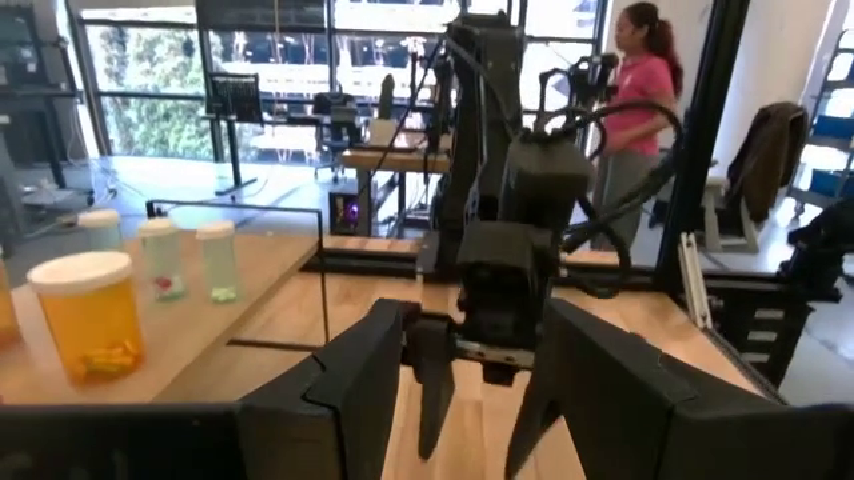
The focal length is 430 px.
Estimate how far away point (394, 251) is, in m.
0.821
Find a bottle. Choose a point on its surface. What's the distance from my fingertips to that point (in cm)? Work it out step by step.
Where the fingertips would meet: at (471, 319), depth ≈ 11.0 cm
Bottle: at (215, 234), depth ≈ 32.3 cm
Ahead = object depth − fingertip depth = 32.3 − 11.0 = 21.3 cm
Right of the fingertips ≈ -17.2 cm
Down from the fingertips ≈ -2.7 cm
Total distance = √(ahead² + right² + down²) = √(21.3² + (-17.2)² + (-2.7)²) = 27.5 cm
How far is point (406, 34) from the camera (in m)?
3.624
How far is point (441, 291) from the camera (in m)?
0.701
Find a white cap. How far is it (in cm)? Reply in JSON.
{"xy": [75, 274], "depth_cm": 22.6}
